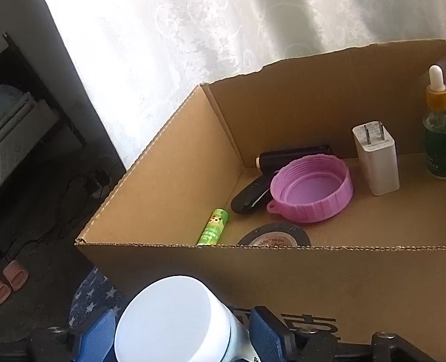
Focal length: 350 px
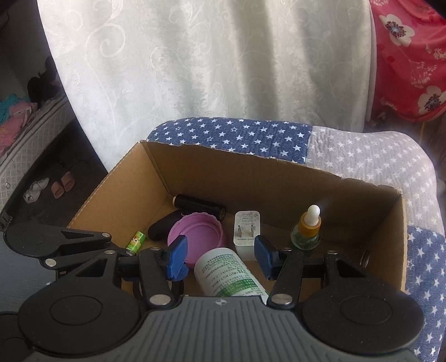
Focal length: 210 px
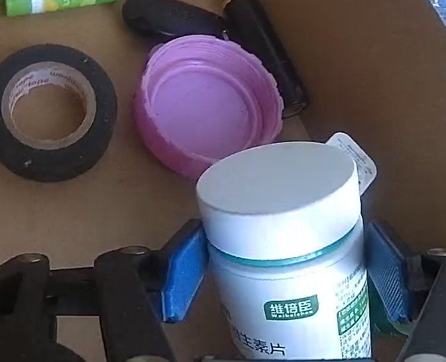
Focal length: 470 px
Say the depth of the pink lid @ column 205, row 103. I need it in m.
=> Approximately 0.24 meters.
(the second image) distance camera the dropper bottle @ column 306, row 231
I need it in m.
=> Approximately 0.18 meters.
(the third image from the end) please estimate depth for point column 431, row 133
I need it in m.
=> Approximately 0.26 meters.
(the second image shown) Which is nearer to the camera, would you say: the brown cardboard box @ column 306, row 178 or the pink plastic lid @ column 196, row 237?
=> The brown cardboard box.
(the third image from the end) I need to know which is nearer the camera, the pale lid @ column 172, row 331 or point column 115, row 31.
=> The pale lid @ column 172, row 331.
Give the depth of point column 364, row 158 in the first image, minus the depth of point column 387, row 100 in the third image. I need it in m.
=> 0.07 meters.
